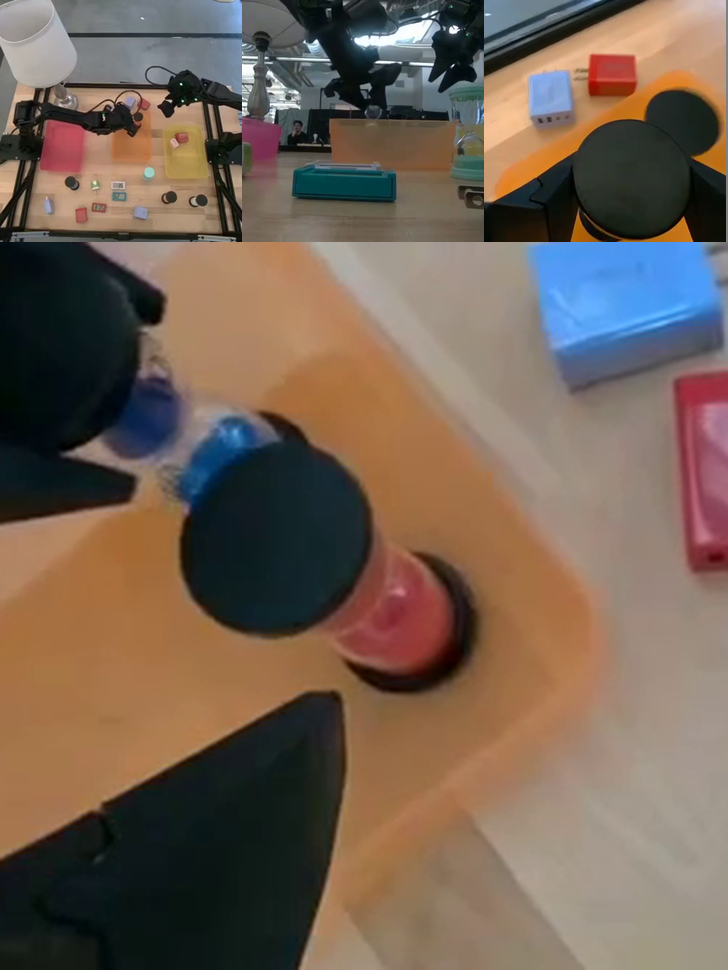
depth of the surface at column 538, row 939
A) 1.215 m
B) 2.561 m
C) 0.274 m
D) 0.577 m
Answer:
C) 0.274 m
So is the surface at column 477, row 782 further from the camera than 0.1 m, would you say?
A) Yes
B) No
Answer:
A) Yes
Depth comparison between the black-capped hourglass at column 100, row 382 and the surface at column 552, row 260: which is farther?
A) the surface at column 552, row 260
B) the black-capped hourglass at column 100, row 382
Answer:
A) the surface at column 552, row 260
Say whether the surface at column 12, row 675 sits closer to the lens than the surface at column 204, row 582 does.
A) No
B) Yes
Answer:
A) No
